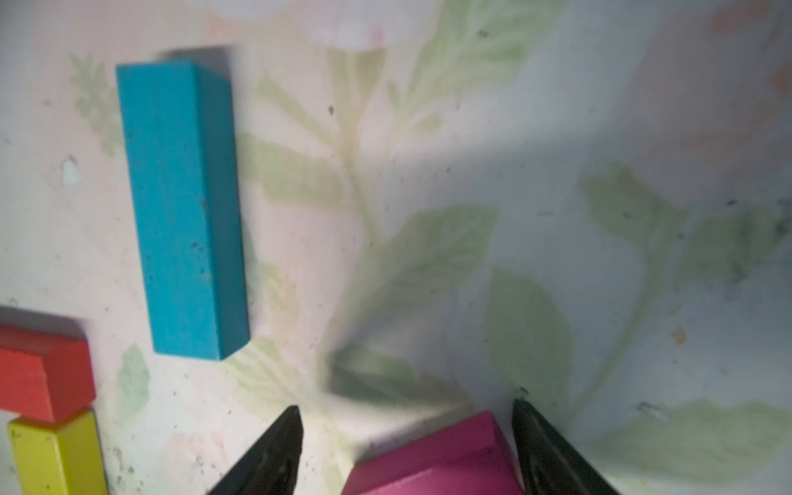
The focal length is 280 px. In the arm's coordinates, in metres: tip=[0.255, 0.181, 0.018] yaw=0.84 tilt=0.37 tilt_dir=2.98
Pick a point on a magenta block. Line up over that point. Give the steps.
Magenta block: pixel (433, 453)
Where the gripper would land: (403, 400)
Offset right in the image ≈ 0.012 m
Offset up in the image ≈ -0.012 m
Image right, in the arm's axes = (cos(yaw), sin(yaw)) = (cos(0.84), sin(0.84)) = (0.667, 0.745)
Image up, in the arm's axes = (-sin(yaw), cos(yaw)) = (-0.745, 0.667)
Move = offset right × image right + offset up × image up = 0.012 × (0.667, 0.745) + (-0.012) × (-0.745, 0.667) = (0.017, 0.001) m
Goal = tip + move = (0.255, 0.181) + (0.017, 0.001) = (0.272, 0.182) m
Length of the move = √(0.017² + 0.001²) = 0.017 m
Lined up before moving (within 0.02 m)? 0.017 < 0.02, so yes
